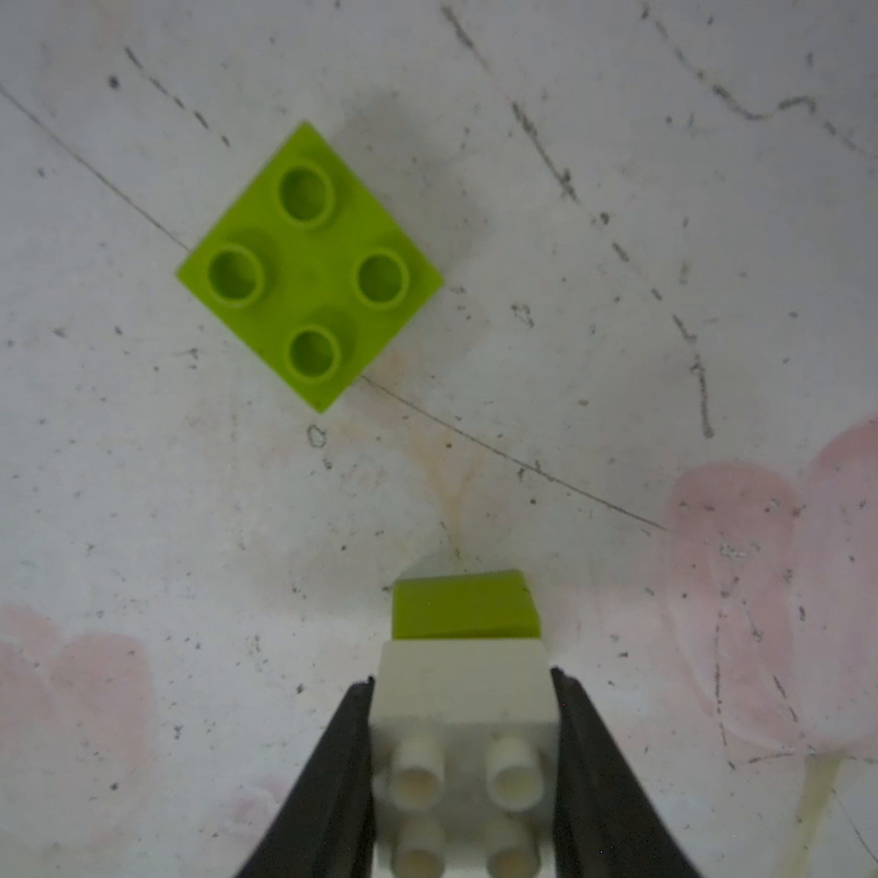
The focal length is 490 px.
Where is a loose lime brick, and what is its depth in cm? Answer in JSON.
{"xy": [310, 266], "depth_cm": 8.2}
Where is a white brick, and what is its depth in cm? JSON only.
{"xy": [463, 741], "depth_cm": 7.9}
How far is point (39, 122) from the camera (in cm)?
8.8
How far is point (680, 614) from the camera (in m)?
0.13
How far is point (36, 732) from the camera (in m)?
0.12
